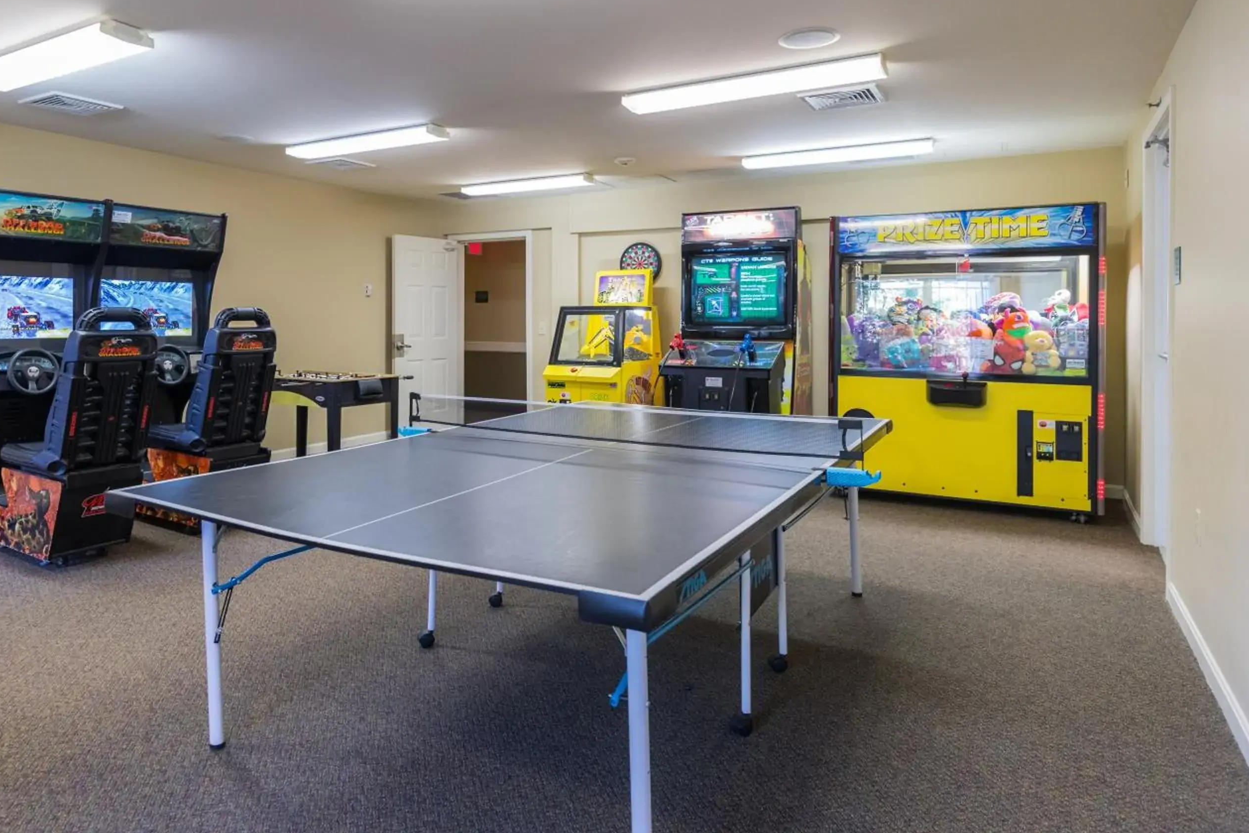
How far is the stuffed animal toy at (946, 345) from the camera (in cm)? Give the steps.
Endpoints: (953, 321), (952, 375)
Physical size ≈ 36.6 cm
Size in the image = √((953 − 952)² + (375 − 321)²) = 54 px
Focal length ≈ 810 px
Depth = focal length × physical size ÷ size in the image = 810 × 36.6 ÷ 54 = 549.0 cm
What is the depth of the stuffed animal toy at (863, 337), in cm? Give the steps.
Endpoints: (863, 314), (864, 366)
Physical size ≈ 36.9 cm
Size in the image = √((864 − 863)² + (366 − 314)²) = 52 px
Depth = focal length × physical size ÷ size in the image = 810 × 36.9 ÷ 52 = 574.8 cm
